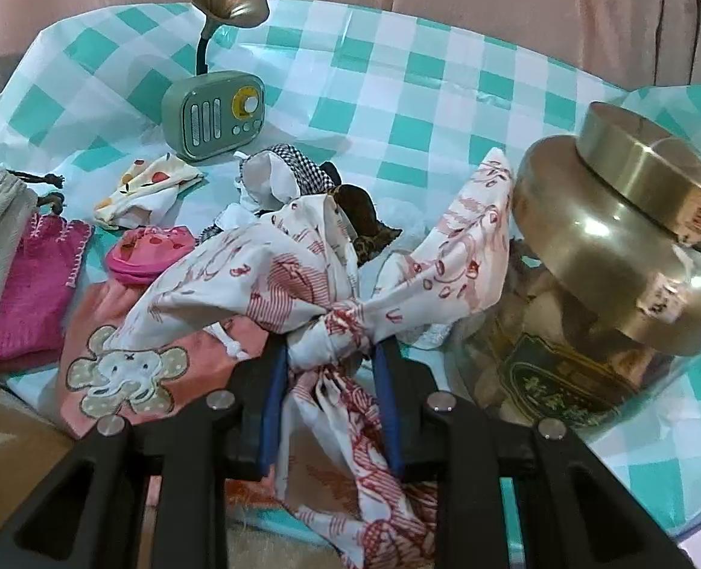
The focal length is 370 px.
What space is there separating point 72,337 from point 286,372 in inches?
6.84

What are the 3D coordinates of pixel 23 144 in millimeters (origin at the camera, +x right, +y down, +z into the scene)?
(-367, -140, 271)

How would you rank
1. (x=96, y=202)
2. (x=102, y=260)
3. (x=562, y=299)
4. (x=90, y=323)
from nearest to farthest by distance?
(x=562, y=299) → (x=90, y=323) → (x=102, y=260) → (x=96, y=202)

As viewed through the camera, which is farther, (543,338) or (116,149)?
(116,149)

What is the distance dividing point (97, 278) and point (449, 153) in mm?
435

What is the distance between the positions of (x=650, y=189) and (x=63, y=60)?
0.521m

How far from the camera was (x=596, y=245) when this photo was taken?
0.106 metres

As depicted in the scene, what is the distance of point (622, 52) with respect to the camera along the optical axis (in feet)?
1.276

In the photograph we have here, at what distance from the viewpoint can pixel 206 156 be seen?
369 millimetres

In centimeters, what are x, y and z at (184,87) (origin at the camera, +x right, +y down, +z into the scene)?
(-17.1, -19.8, 31.4)

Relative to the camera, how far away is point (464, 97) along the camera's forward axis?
0.469m

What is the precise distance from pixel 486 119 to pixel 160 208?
1.447 feet

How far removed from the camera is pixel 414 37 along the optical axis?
0.462m

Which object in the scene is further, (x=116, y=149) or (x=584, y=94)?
(x=584, y=94)

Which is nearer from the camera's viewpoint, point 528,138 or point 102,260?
point 102,260

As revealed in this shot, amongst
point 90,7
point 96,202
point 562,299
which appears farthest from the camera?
point 90,7

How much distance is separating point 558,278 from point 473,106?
442 mm

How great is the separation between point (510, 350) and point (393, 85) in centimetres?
44.7

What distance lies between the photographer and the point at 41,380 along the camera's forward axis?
162mm

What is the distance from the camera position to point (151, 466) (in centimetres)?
6.5

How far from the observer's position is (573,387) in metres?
0.133

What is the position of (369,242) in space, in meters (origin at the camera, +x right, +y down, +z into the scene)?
(0.013, -0.029, 0.249)

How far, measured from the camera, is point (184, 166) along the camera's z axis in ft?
1.086
